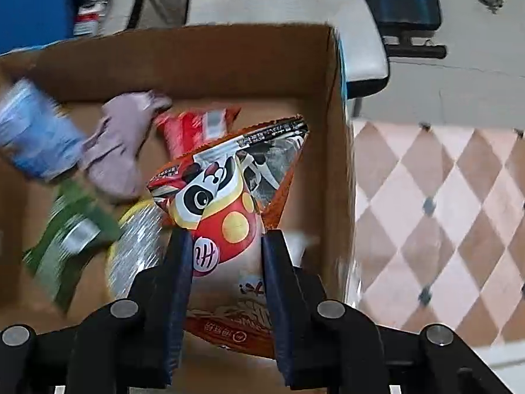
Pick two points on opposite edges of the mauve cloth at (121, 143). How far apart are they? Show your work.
Real span: about 10.8 cm
Endpoints: (105, 196), (137, 92)
Apparent span = sqrt((137 - 105)^2 + (196 - 92)^2) = 109 px
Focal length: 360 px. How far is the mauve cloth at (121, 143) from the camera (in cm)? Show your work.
Distance from the camera = focal length * real span / apparent span = 360 * 10.8 / 109 = 35.7 cm
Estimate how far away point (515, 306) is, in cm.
25.1
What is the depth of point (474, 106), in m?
1.052
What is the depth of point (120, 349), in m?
0.065
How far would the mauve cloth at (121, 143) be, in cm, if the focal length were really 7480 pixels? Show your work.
Distance from the camera = focal length * real span / apparent span = 7480 * 10.8 / 109 = 741.1 cm
